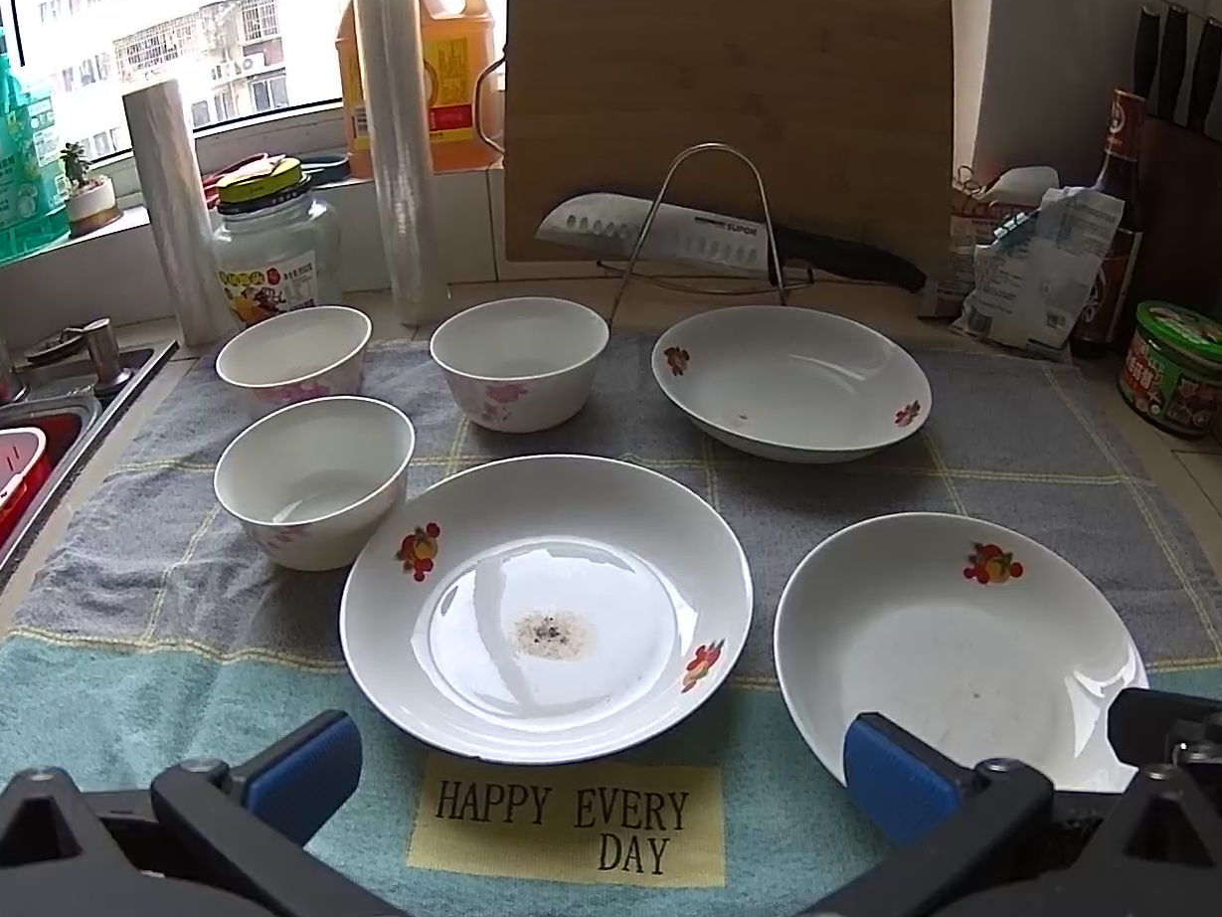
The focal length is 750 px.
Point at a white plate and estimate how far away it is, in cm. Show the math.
Position in the image: (549, 609)
Edge pixels: (341, 609), (751, 609)
Size in the image = 751 - 341 = 410 px
Actual size ≈ 17.8 cm
Depth = focal length · actual size / size in the image = 750 · 17.8 / 410 = 32.6 cm
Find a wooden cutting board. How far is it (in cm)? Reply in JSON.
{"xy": [637, 61], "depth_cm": 47.0}
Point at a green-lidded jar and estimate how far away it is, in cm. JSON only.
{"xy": [1178, 370], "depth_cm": 44.0}
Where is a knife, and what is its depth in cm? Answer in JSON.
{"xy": [604, 222], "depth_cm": 51.6}
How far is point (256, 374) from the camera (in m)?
0.470
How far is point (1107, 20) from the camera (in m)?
0.432
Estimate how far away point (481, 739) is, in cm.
28.4
